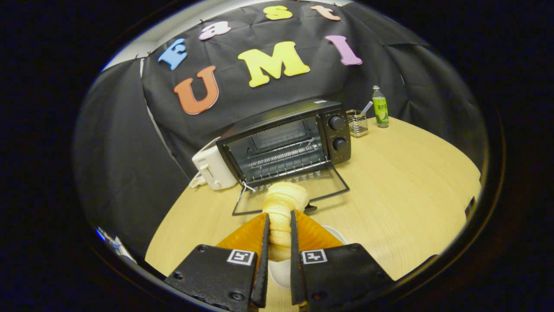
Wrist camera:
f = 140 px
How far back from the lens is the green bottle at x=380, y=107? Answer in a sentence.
The image puts the green bottle at x=380, y=107 at a depth of 426 millimeters.
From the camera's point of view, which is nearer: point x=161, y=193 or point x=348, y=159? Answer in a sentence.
Between point x=348, y=159 and point x=161, y=193, the nearer to the camera turns out to be point x=348, y=159.
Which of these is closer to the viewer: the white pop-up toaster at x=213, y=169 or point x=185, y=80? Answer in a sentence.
The nearer to the camera, of the white pop-up toaster at x=213, y=169 and point x=185, y=80, is the white pop-up toaster at x=213, y=169.
